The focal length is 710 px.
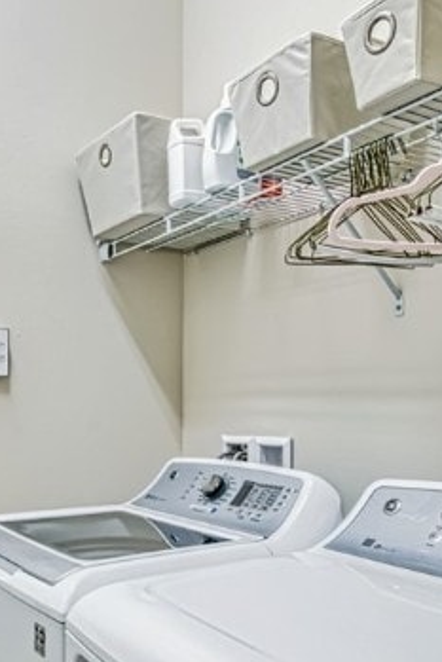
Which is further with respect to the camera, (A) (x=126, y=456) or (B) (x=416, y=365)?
(A) (x=126, y=456)

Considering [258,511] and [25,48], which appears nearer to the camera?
[258,511]

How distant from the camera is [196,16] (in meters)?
2.51

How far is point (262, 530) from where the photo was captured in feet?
4.93

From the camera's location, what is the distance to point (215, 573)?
1092 millimetres

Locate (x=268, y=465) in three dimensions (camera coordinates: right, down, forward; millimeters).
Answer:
(123, 355, 1846)

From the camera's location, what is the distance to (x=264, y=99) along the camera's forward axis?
1.50m

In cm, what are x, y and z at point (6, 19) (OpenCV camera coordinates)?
(-63, -87, 221)

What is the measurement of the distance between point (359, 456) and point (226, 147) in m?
0.77

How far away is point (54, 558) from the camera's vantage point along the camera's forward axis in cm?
124

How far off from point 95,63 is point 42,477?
1.28 metres

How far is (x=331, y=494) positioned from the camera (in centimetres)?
160

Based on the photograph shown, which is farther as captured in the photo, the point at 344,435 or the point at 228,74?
the point at 228,74

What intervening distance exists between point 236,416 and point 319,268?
500mm

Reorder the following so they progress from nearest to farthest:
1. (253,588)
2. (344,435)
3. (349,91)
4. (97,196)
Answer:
(253,588) → (349,91) → (344,435) → (97,196)

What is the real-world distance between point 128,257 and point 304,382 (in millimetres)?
760

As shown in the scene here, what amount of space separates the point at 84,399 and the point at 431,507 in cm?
120

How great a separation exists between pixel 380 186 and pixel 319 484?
0.62 m

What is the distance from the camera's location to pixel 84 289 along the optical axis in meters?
2.22

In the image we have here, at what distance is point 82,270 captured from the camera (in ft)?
7.31

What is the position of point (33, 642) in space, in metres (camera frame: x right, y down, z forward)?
(-0.31, 0.51, 1.07)

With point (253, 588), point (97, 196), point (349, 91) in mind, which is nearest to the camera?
point (253, 588)

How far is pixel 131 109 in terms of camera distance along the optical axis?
2419 mm
